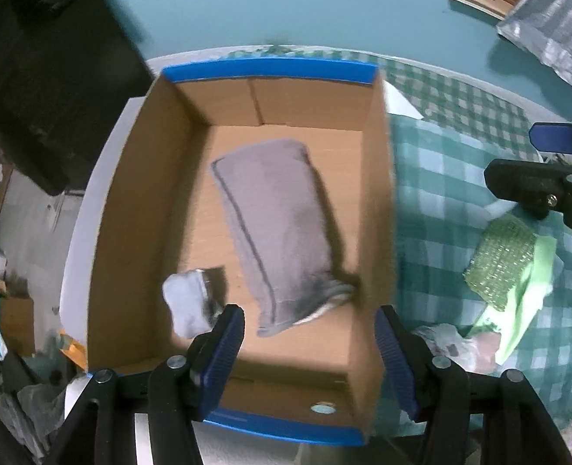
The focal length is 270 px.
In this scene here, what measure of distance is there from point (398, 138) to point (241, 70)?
0.673ft

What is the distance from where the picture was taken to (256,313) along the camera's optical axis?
0.862ft

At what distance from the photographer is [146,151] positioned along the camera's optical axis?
0.24 m

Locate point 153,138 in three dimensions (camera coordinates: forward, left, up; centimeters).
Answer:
(24.8, 14.3, 10.0)

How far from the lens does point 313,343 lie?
251 mm

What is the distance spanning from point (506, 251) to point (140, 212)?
16.11 inches

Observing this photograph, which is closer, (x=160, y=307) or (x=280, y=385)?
(x=280, y=385)

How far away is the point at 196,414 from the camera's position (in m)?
0.06

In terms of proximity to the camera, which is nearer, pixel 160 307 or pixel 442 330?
pixel 442 330

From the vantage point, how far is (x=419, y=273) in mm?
259

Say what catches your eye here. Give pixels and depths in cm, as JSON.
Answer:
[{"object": "checked tablecloth", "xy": [440, 208], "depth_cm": 27.4}, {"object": "box", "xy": [377, 225], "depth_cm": 20.0}]

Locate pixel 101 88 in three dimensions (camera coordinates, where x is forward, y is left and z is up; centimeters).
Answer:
(62.4, 61.7, 47.0)

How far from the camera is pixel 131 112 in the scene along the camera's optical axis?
355mm

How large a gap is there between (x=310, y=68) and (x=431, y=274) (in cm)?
24.5

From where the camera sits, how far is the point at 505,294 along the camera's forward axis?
22.6 centimetres

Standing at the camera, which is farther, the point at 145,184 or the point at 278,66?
the point at 145,184

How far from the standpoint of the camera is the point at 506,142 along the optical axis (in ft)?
2.07

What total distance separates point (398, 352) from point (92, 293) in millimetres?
222
